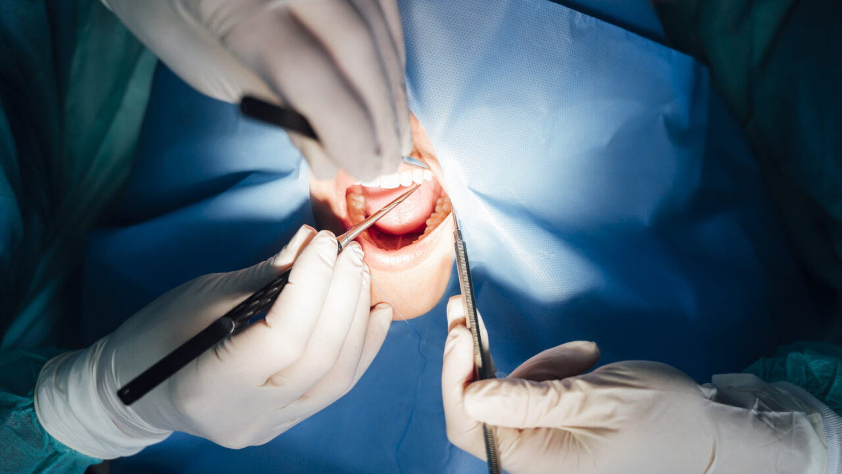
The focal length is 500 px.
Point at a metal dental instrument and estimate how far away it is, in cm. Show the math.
Position in the image: (231, 320)
Opposite edges: (120, 398), (418, 185)
Apparent size = √((418 - 120)² + (398 - 185)²) = 366 px
Actual size ≈ 16.5 cm
Depth = focal length × actual size / apparent size = 500 × 16.5 / 366 = 22.5 cm
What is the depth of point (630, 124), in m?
0.31
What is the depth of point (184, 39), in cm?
23.8
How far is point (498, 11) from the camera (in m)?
0.29
